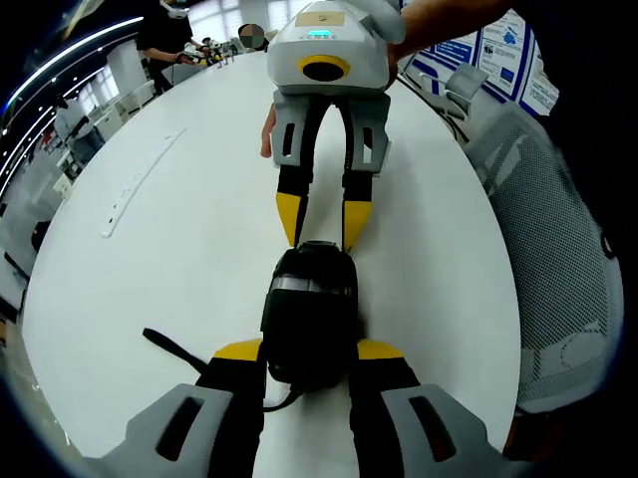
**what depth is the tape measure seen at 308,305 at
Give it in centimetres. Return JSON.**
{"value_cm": 9.3}

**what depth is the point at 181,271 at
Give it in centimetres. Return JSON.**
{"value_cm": 19.5}

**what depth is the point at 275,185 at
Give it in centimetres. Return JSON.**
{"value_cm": 25.0}

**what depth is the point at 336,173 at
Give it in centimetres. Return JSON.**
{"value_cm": 25.7}

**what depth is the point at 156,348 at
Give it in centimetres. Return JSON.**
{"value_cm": 15.1}

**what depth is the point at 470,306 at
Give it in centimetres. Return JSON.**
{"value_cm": 16.6}

